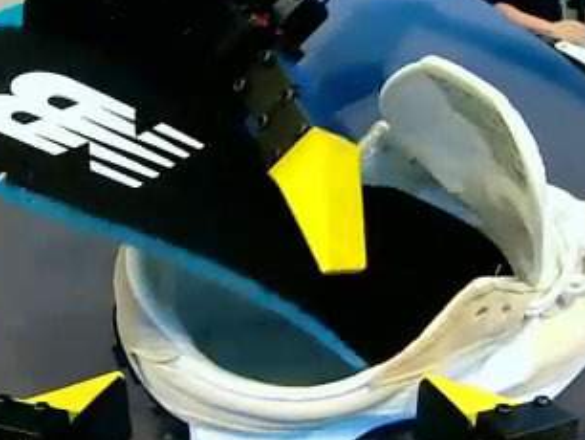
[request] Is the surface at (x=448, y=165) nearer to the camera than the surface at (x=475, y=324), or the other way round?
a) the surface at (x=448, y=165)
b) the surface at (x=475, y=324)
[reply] b) the surface at (x=475, y=324)
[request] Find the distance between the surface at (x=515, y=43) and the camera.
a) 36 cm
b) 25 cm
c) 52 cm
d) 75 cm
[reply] c) 52 cm
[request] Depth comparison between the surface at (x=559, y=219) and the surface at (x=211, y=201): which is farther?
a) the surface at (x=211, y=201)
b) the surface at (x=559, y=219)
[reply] b) the surface at (x=559, y=219)
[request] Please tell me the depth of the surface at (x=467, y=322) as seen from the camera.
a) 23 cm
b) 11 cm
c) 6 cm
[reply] b) 11 cm
